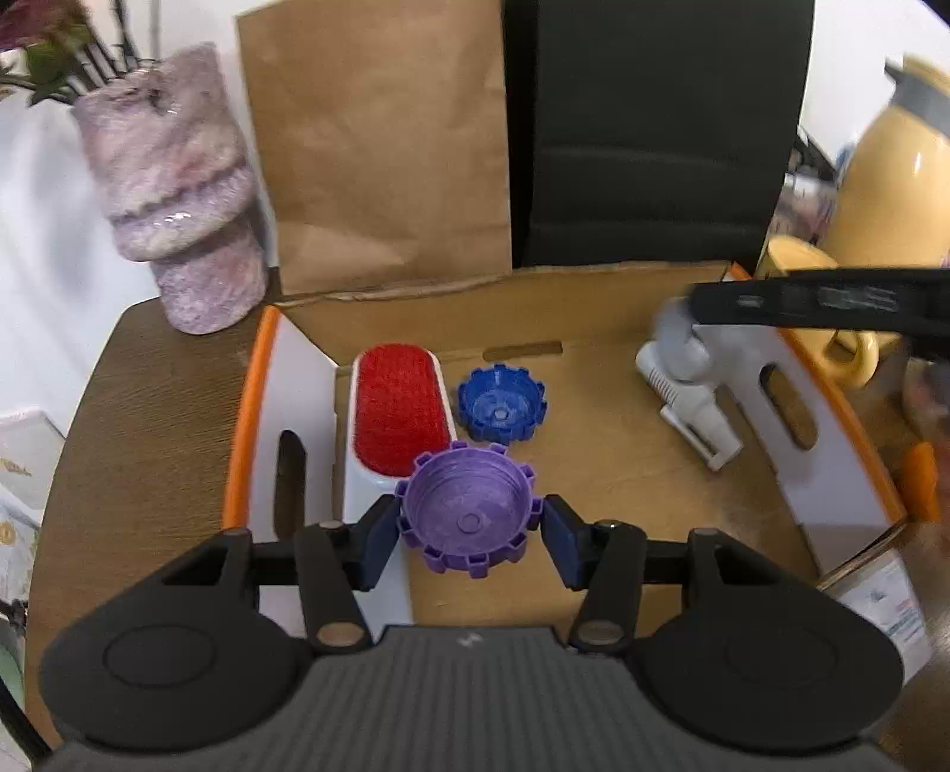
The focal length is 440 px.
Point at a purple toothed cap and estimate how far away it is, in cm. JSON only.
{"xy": [468, 511], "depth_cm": 15.0}
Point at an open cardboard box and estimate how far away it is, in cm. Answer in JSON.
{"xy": [624, 475], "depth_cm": 25.7}
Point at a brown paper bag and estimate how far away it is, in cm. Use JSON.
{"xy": [380, 149], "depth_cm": 29.9}
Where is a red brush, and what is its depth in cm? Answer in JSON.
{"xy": [401, 407], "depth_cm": 23.1}
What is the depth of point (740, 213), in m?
0.337
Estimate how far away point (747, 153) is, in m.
0.290
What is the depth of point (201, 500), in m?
0.245
